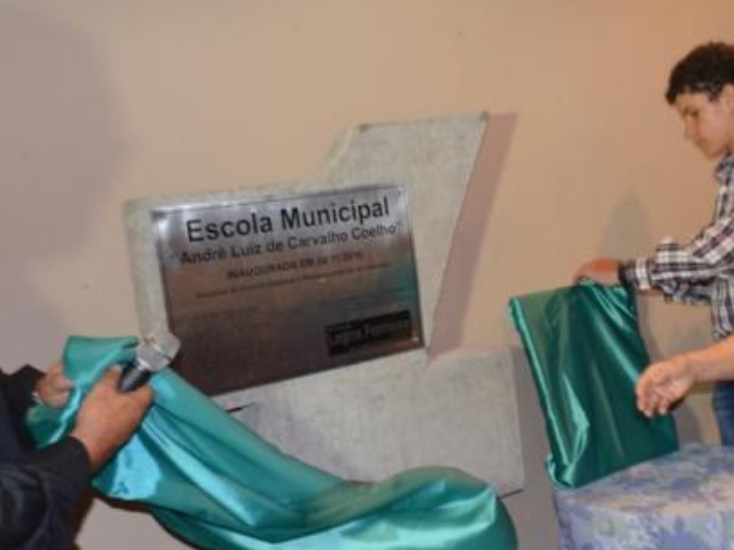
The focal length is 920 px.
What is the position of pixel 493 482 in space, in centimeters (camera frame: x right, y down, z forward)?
(29, 47, 207)

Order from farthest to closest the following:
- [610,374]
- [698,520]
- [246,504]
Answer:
1. [610,374]
2. [698,520]
3. [246,504]

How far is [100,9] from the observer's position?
1.69 metres

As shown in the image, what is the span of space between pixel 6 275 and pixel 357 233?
0.67 metres

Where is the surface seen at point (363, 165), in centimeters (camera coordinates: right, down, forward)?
(-1, -22, 190)

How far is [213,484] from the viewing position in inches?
60.6

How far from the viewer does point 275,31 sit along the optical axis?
187 centimetres

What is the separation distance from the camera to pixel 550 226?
2.32 meters

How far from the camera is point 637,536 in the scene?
6.14 feet

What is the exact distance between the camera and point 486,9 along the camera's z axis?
218 centimetres

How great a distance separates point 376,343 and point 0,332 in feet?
2.38

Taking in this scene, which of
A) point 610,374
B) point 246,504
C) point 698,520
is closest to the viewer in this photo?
point 246,504

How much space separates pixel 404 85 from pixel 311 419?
76cm

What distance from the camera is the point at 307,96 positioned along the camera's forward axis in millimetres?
1915

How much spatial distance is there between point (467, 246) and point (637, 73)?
74 centimetres

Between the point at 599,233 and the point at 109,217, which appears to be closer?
the point at 109,217

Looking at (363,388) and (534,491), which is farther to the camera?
(534,491)

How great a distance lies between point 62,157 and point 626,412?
1.37 m

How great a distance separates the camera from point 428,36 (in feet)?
6.83

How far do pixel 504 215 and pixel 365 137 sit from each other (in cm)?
50

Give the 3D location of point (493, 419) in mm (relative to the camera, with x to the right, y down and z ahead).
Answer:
(288, 329, 2072)

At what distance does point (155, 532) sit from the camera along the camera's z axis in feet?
5.85
